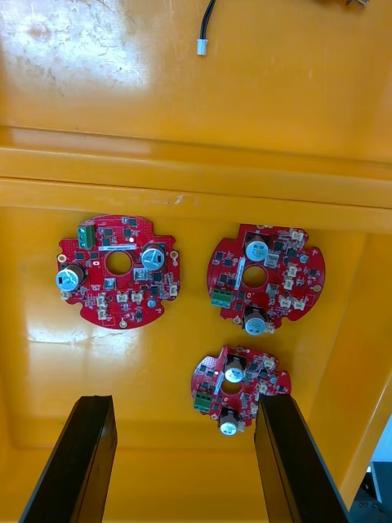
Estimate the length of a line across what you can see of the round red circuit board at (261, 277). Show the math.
Physical size ≈ 9.1 cm
Edges: (208, 270), (322, 286)
Size in the image = √((322 − 208)² + (286 − 270)²) = 115 px
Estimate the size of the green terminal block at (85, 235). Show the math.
Physical size ≈ 1.6 cm
Edges: (85, 226), (87, 248)
Size in the image = √((87 − 85)² + (248 − 226)²) = 22 px
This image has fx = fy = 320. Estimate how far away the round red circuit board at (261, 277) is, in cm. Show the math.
Depth = focal length × physical size / size in the image = 320 × 9.1 / 115 = 25.3 cm
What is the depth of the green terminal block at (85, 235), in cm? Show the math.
Depth = focal length × physical size / size in the image = 320 × 1.6 / 22 = 23.3 cm
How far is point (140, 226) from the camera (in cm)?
23.9
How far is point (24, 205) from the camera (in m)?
0.166
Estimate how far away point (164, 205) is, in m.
0.170
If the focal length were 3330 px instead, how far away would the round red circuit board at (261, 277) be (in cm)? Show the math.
Depth = focal length × physical size / size in the image = 3330 × 9.1 / 115 = 263.5 cm
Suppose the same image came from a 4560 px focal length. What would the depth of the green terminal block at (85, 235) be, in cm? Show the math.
Depth = focal length × physical size / size in the image = 4560 × 1.6 / 22 = 331.6 cm
